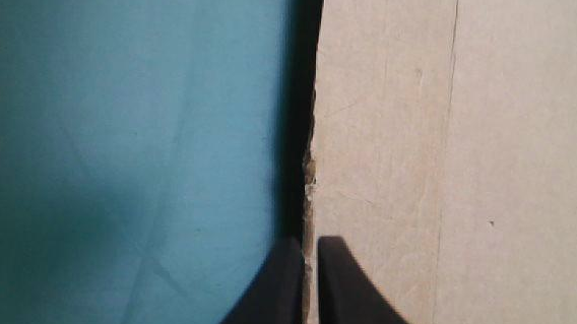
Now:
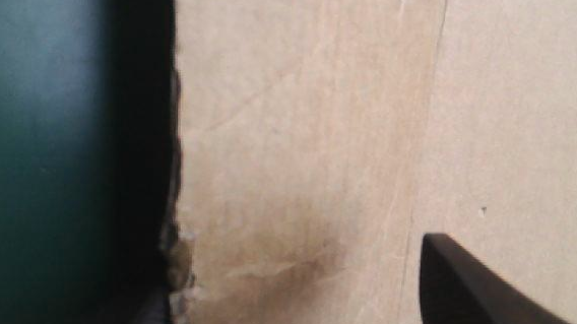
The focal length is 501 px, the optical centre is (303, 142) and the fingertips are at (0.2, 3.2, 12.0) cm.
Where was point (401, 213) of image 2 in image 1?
[431, 205]
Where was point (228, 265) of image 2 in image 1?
[330, 182]
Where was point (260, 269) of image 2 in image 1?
[344, 193]
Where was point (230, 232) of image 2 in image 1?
[331, 166]
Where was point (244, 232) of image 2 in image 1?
[337, 169]
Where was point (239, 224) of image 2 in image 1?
[335, 164]
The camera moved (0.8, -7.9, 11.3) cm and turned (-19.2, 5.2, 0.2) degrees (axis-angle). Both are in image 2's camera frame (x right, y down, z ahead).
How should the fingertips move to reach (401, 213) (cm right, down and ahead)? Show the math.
Same point in image 1: (431, 205)
Lens distortion: small
Corrected for the turn = (431, 205) rotated by (19.2, -5.2, -0.2) degrees = (385, 35)
Disparity in y = 35 − 213 = -178 px
Pixels from centre = 35 − 142 = -107 px
Depth = (focal length × move down − pixels from centre × move ahead) / disparity = (501 × (-7.9) − (-107) × 11.3) / (-178) = (-3957.9 − (-1209.1)) / (-178) = -2748.8 / (-178) = 15.4 cm
Right of the camera = (x − centre x) × depth / focal length = (401 − 303) × 15.4 / 501 = 3.0 cm
Down from the camera = (y − centre y) × depth / focal length = (213 − 142) × 15.4 / 501 = 2.2 cm
Offset = (right, down, depth) − fingertips = (3.0, 2.2, 15.4) − (0.2, 3.2, 12.0) = (2.8, -1.0, 3.4) cm
Between the fingers? no
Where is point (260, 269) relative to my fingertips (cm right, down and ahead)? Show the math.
Same point in image 1: (344, 193)
Lens distortion: small
Corrected for the turn = (344, 193) rotated by (19.2, -5.2, -0.2) degrees = (298, 23)
Disparity in y = 23 − 269 = -246 px
Pixels from centre = 23 − 142 = -119 px
Depth = (focal length × move down − pixels from centre × move ahead) / disparity = (501 × (-7.9) − (-119) × 11.3) / (-246) = (-3957.9 − (-1344.7)) / (-246) = -2613.2 / (-246) = 10.6 cm
Right of the camera = (x − centre x) × depth / focal length = (260 − 303) × 10.6 / 501 = -0.9 cm
Down from the camera = (y − centre y) × depth / focal length = (269 − 142) × 10.6 / 501 = 2.7 cm
Offset = (right, down, depth) − fingertips = (-0.9, 2.7, 10.6) − (0.2, 3.2, 12.0) = (-1.1, -0.5, -1.4) cm
Between the fingers? yes
